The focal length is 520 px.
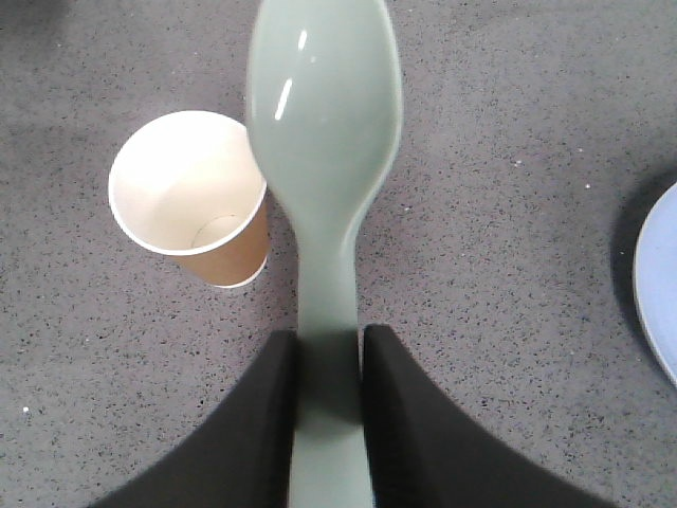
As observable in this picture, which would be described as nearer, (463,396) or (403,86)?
(463,396)

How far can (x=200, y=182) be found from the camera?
0.37 m

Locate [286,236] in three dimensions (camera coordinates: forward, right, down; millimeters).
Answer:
(420, -34, 4)

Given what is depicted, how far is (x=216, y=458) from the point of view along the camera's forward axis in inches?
2.69

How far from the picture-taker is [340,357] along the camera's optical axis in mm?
103

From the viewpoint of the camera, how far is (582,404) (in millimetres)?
369

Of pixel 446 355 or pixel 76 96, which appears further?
pixel 76 96

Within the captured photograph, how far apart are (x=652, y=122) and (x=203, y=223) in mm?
389

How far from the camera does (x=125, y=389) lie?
37.6 cm

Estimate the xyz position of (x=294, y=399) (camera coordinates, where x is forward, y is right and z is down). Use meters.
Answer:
(0.085, -0.005, 0.027)

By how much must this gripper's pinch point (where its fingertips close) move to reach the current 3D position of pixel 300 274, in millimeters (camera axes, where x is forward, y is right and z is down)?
(15, -7, -19)

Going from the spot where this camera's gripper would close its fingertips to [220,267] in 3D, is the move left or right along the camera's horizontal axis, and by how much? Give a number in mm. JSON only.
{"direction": "left", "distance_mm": 68}

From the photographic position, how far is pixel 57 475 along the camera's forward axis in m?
0.35

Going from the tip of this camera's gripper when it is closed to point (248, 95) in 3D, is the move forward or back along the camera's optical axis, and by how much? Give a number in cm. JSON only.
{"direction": "forward", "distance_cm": 3.6}

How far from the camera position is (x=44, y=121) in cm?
46.0

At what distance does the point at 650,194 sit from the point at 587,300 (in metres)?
0.11

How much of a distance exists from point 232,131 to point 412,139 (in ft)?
0.60

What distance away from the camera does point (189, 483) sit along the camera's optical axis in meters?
0.06

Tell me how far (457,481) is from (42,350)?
1.310 feet

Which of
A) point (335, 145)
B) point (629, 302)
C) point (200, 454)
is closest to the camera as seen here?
point (200, 454)

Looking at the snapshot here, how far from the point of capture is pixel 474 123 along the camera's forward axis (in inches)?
17.91

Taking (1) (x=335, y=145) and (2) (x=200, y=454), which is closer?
(2) (x=200, y=454)

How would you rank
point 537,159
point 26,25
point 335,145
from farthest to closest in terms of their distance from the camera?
point 26,25, point 537,159, point 335,145

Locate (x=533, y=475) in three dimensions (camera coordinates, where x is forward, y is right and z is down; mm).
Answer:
(64, 25, 30)

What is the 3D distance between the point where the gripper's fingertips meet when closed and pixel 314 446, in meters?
0.02

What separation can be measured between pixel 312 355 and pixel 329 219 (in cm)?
5.4

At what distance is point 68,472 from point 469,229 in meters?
0.34
